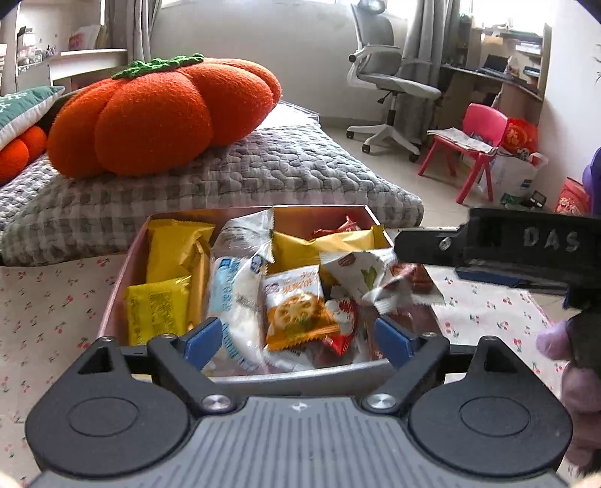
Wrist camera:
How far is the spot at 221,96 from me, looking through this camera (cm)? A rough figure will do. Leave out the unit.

28

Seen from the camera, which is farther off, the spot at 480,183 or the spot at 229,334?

spot at 480,183

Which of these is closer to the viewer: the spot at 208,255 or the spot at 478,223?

spot at 478,223

